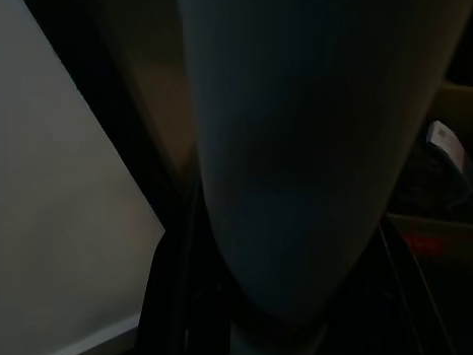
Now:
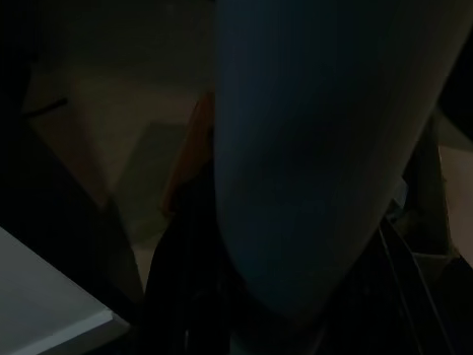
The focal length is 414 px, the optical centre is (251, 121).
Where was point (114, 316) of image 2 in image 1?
hidden
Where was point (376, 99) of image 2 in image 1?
on the gripper
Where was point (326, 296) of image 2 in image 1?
on the gripper
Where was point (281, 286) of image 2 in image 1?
on the gripper
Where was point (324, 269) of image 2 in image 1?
on the gripper
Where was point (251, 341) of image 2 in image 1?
on the gripper
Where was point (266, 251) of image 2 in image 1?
on the gripper
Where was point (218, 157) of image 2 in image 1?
on the gripper
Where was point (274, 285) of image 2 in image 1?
on the gripper
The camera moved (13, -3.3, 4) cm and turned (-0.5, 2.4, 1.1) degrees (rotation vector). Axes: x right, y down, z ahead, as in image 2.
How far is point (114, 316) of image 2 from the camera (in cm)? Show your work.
Match in image 1: hidden, so can't triangulate
Depth by eye: about 61.5 cm
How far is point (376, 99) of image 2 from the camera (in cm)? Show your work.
Match in image 1: it moves with the camera, so can't triangulate
Depth by eye: about 5.1 cm
